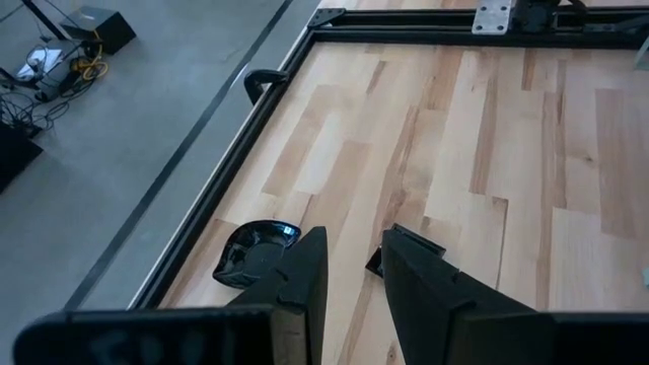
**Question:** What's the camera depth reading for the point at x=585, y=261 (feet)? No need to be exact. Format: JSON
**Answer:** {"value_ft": 1}

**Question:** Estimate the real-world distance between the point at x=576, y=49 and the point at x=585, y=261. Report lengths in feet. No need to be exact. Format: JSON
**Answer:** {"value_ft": 1}

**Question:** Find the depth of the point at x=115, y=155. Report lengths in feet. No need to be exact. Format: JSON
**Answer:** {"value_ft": 6}

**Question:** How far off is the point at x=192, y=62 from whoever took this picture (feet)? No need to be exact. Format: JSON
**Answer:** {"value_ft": 8}

